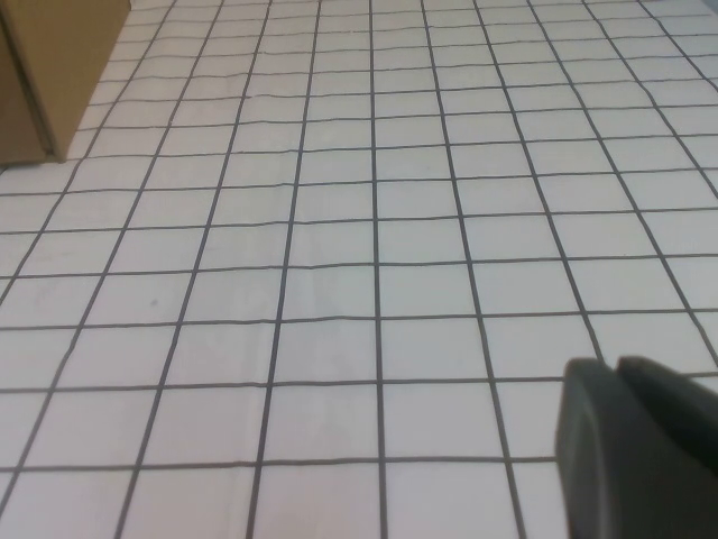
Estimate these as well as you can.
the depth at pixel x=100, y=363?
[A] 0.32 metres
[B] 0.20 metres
[A]
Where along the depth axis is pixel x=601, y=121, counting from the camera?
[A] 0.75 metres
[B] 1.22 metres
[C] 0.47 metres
[C]
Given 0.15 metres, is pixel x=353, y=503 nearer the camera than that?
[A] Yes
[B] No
[B]
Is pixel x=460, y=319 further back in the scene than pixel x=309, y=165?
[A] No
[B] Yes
[A]
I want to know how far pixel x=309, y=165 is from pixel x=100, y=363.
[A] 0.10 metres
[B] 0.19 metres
[B]
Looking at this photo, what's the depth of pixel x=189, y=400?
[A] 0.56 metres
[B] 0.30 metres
[B]
